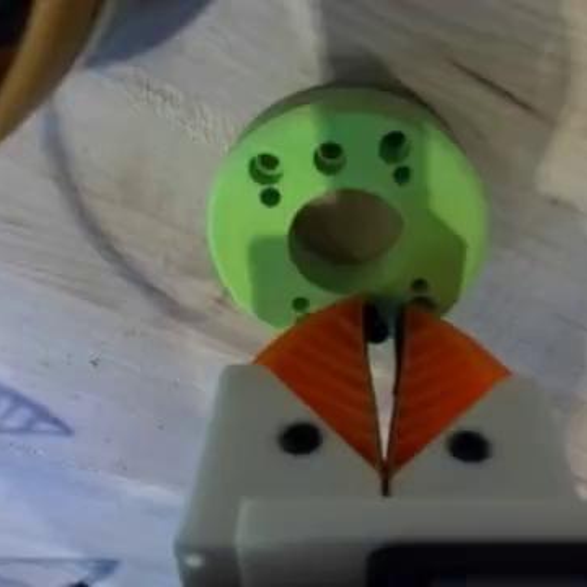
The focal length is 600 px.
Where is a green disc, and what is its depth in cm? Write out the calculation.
Pixel: (353, 141)
Edge pixels: (210, 217), (481, 191)
Size in pixels = √((481 − 210)² + (217 − 191)²) = 272 px
True size ≈ 8.3 cm
Distance from the camera = focal length × true size / size in pixels = 600 × 8.3 / 272 = 18.3 cm
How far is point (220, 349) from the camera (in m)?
0.235
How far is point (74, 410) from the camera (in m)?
0.252
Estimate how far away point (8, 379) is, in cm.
24.3
